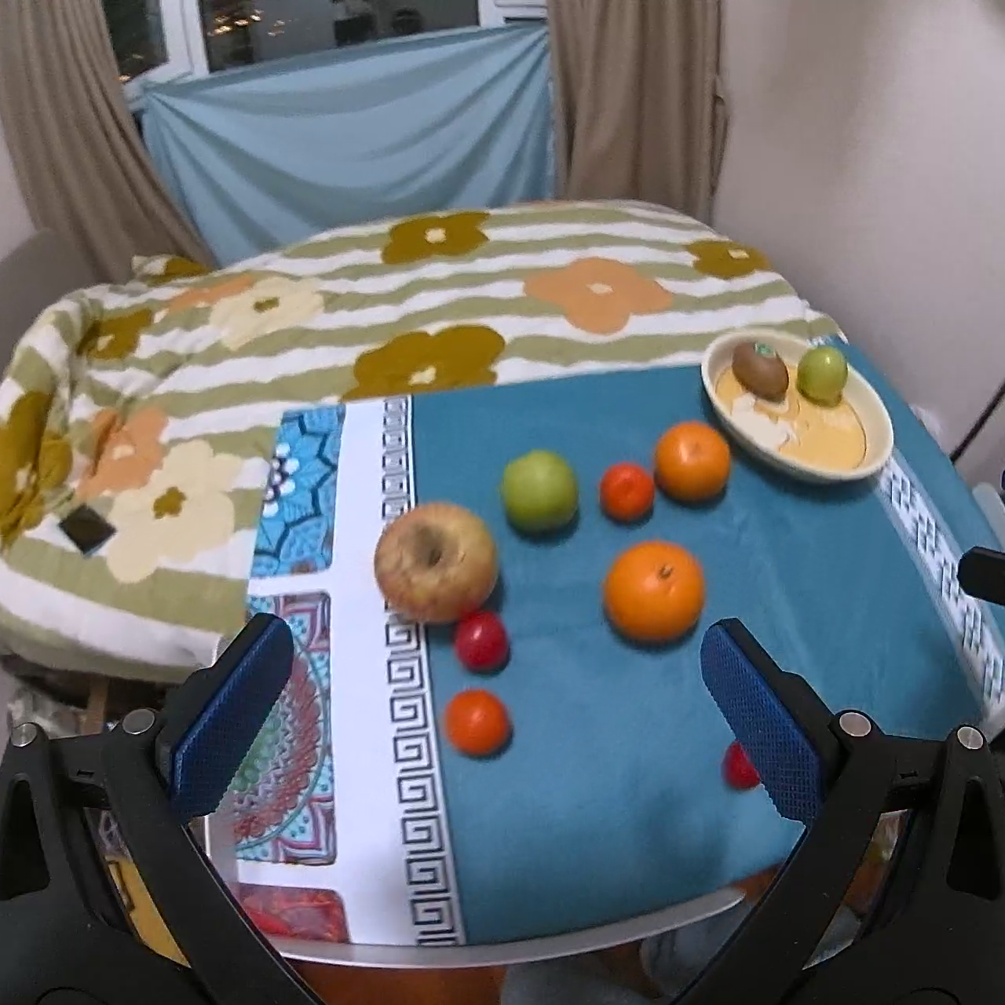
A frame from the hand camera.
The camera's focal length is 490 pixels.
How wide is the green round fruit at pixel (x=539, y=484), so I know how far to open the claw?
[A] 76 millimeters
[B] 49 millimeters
B

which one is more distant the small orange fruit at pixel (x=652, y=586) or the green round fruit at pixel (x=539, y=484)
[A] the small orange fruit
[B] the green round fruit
B

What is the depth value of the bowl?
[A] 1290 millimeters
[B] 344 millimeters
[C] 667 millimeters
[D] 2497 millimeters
B

